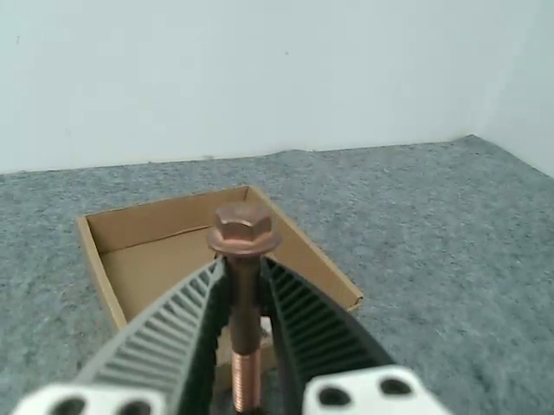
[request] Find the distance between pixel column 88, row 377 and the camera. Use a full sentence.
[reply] In camera coordinates, pixel column 88, row 377 has a depth of 7.8 cm.
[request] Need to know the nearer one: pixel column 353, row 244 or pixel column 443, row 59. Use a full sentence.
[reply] Comparing how far pixel column 353, row 244 and pixel column 443, row 59 are from the camera, the nearer is pixel column 353, row 244.
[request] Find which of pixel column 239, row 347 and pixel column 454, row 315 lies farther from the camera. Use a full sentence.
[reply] Comparing how far pixel column 239, row 347 and pixel column 454, row 315 are from the camera, the farther is pixel column 454, row 315.
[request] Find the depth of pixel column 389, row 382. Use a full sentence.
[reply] The estimated depth of pixel column 389, row 382 from the camera is 7.5 cm.
